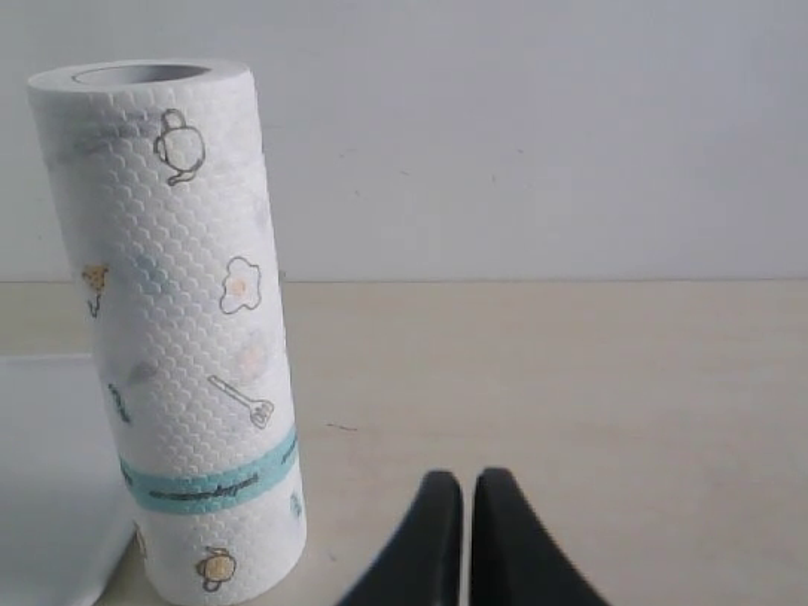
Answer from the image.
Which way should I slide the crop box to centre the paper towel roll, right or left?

Left

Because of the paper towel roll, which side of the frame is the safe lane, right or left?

Right

